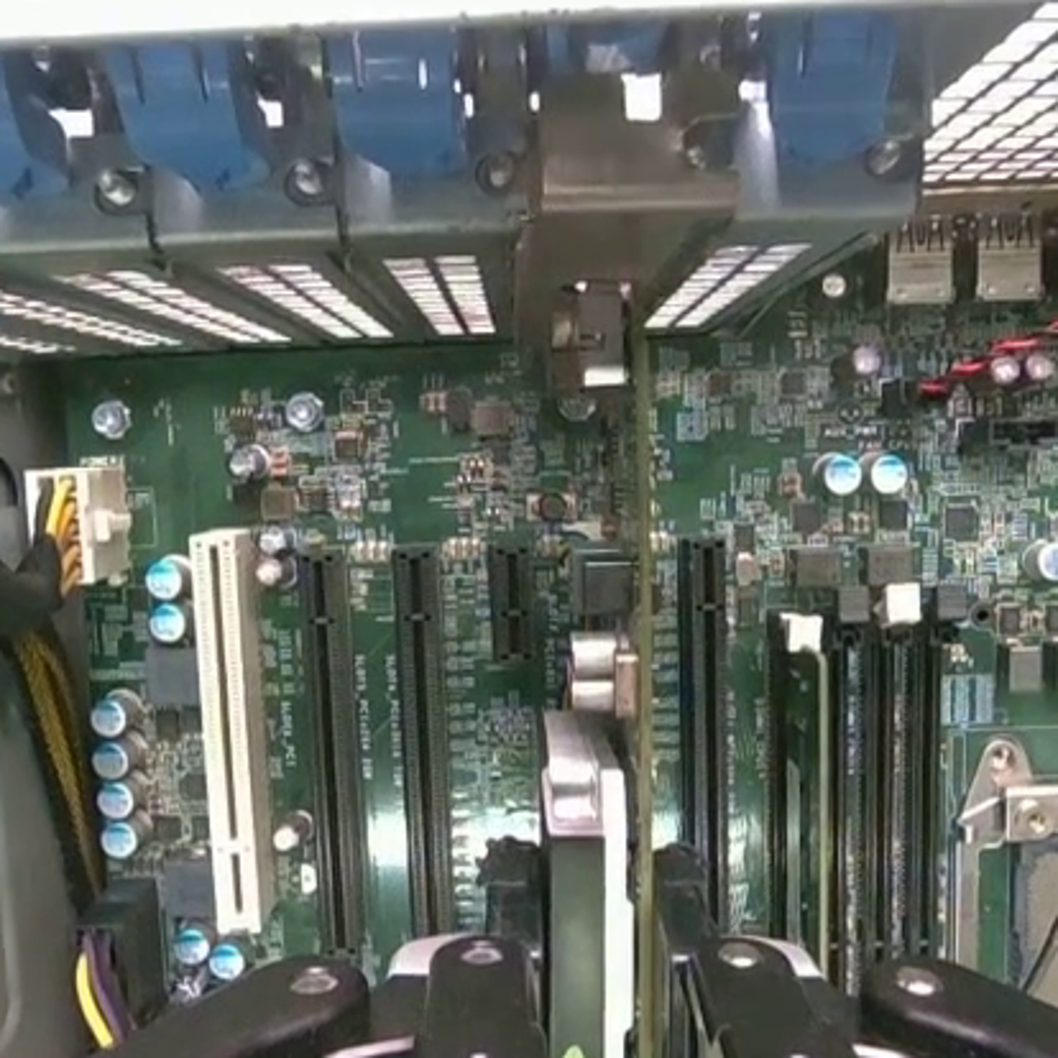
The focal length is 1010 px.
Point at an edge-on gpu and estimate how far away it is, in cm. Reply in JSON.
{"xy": [583, 847], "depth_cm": 13.7}
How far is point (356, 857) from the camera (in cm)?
22.5
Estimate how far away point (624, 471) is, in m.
0.218
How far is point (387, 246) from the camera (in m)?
0.115
